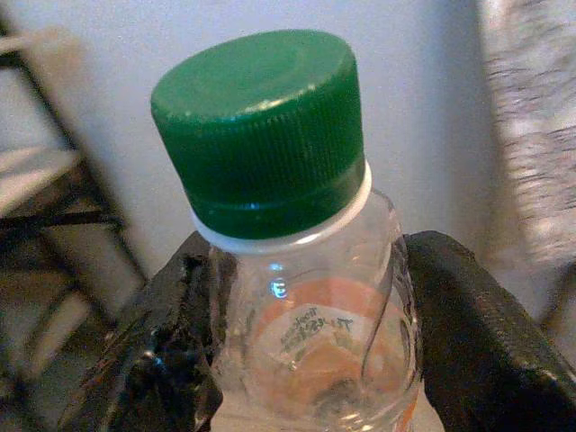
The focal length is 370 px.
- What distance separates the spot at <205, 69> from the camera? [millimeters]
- The spot at <205, 69> sits 65 millimeters from the camera.
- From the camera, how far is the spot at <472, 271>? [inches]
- Looking through the camera, the spot at <472, 271> is about 2.8 inches away.
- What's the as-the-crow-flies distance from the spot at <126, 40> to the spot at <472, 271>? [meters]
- Measured in 3D, the distance from the spot at <126, 40> to the spot at <472, 271> is 0.675 meters.
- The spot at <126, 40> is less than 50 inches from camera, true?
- yes
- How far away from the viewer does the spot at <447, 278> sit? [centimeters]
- From the viewpoint of this photo, the spot at <447, 278> is 7.1 centimeters away.
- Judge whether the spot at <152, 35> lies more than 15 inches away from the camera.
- yes
